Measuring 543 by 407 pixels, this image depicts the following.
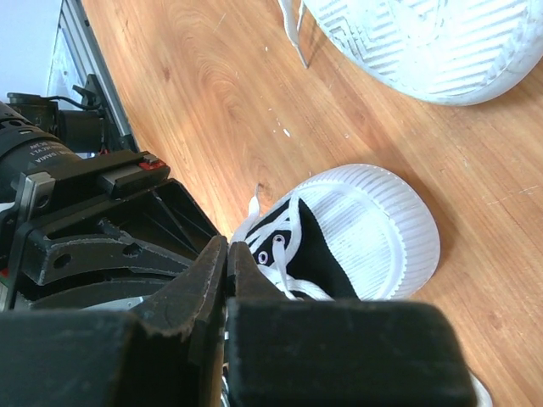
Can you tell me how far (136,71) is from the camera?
45.7 centimetres

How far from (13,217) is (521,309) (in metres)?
0.237

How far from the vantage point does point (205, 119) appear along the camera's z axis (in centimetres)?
35.8

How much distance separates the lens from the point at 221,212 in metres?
0.353

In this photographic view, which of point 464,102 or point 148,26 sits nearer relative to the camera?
point 464,102

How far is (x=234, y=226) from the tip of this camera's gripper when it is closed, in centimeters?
19.5

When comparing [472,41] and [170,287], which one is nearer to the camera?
[170,287]

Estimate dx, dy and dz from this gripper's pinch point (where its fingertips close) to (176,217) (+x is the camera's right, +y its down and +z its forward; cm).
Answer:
(-3.8, -0.9, 6.1)

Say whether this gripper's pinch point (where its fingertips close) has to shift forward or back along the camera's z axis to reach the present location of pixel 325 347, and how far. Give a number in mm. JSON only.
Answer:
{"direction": "back", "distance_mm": 117}

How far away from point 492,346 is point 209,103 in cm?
29.0

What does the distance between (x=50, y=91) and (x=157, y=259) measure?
77.5cm

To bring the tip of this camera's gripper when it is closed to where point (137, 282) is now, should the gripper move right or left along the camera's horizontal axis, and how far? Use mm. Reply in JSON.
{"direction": "left", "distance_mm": 51}

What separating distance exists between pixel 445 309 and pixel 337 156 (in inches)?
4.45

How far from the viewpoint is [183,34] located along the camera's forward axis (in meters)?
0.371

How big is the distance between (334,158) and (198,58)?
0.191 m

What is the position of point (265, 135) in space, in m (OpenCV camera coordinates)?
(-0.005, -0.056, 0.300)

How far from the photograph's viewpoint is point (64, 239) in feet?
0.475

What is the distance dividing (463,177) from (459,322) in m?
0.080

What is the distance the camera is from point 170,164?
41.5 centimetres

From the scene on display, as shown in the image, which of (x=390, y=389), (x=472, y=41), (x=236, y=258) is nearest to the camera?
(x=390, y=389)

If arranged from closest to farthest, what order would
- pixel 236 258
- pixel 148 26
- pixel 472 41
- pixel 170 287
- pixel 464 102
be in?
pixel 170 287 → pixel 236 258 → pixel 472 41 → pixel 464 102 → pixel 148 26

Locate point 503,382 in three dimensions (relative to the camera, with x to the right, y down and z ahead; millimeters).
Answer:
(118, 92, 195)

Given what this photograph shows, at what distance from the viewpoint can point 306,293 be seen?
218 millimetres

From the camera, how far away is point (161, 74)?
1.352ft

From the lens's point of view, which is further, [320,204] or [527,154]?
[320,204]

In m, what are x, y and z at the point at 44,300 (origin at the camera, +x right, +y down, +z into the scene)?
(-0.101, 0.043, 0.154)

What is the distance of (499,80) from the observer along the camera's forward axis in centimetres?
15.6
